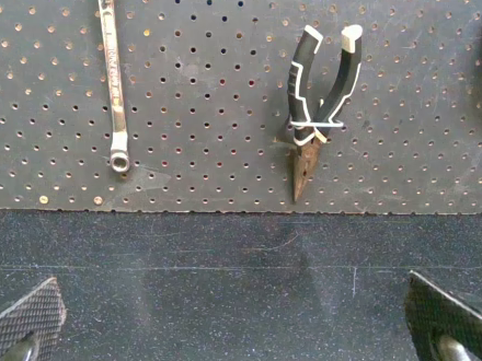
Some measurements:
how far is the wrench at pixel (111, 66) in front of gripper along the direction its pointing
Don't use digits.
twenty-two centimetres
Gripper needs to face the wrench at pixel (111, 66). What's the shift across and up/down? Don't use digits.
eleven centimetres to the left / two centimetres up
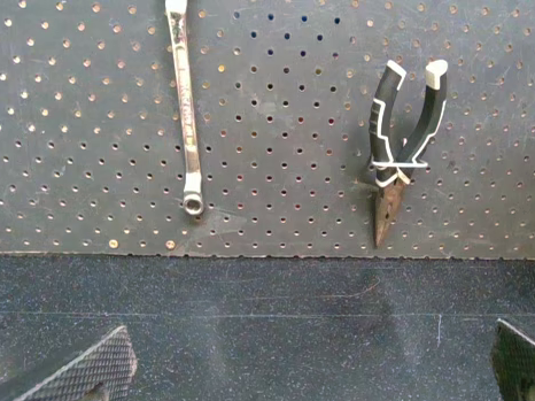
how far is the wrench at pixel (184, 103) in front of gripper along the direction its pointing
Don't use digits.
twenty-two centimetres
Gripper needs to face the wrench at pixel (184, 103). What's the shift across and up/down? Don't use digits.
eleven centimetres to the left / two centimetres up
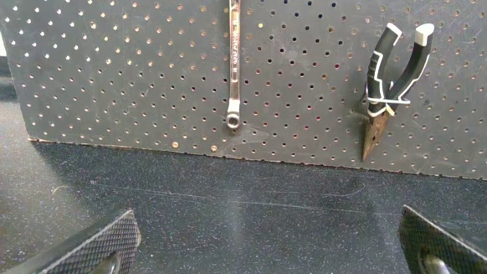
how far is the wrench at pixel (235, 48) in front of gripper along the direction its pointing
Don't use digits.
twenty-three centimetres
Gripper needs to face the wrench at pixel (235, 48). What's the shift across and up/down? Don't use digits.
four centimetres to the left / two centimetres up
